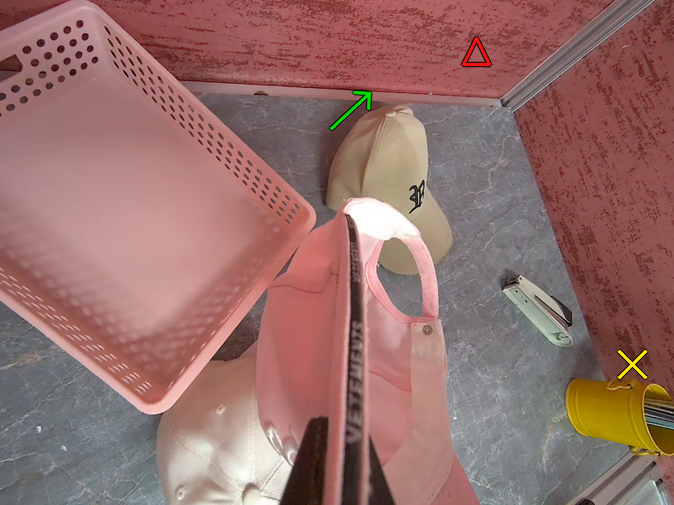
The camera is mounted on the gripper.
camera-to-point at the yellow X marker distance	0.62 m
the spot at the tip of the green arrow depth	0.59 m
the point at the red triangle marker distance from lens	0.58 m
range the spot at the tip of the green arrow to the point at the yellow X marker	0.72 m
